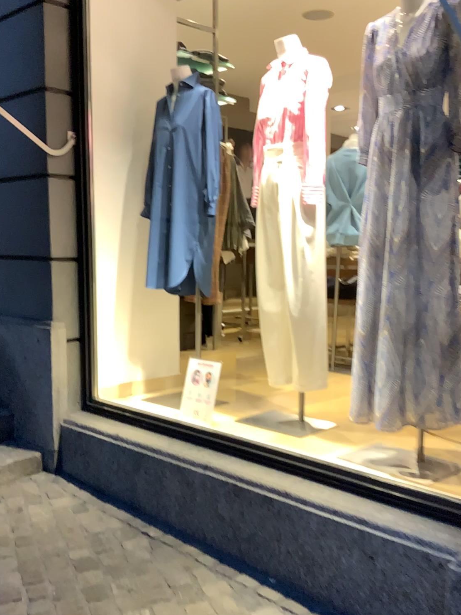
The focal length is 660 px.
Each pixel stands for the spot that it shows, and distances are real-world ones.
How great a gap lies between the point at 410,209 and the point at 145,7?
6.88ft

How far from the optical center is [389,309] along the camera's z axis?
2.43 m

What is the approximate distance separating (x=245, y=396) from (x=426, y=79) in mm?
1891

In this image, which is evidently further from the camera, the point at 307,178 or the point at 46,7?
the point at 46,7

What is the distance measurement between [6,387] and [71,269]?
832mm

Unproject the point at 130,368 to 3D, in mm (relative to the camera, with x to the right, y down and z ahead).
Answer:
(-567, 347, 3760)

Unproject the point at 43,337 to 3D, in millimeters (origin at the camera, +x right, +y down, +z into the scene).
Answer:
(-953, 154, 3381)

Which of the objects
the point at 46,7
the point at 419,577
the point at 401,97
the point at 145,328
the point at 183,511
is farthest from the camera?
the point at 145,328

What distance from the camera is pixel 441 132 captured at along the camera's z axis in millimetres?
2314

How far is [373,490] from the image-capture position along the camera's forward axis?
2257 millimetres

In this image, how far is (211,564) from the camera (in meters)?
2.48

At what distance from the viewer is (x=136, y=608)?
2165 millimetres

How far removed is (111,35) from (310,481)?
2.45 meters

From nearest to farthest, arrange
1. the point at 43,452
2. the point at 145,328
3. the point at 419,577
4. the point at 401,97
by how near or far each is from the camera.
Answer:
1. the point at 419,577
2. the point at 401,97
3. the point at 43,452
4. the point at 145,328

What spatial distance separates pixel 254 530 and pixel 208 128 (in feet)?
6.23

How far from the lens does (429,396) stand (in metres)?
2.40

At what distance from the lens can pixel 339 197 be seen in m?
4.45

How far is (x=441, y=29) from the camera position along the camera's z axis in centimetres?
228

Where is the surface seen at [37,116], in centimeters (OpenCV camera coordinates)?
(-100, -99, 346)

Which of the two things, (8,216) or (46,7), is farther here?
(8,216)

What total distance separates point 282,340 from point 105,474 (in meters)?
1.03

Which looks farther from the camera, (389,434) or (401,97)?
(389,434)

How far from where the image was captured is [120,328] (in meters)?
3.67
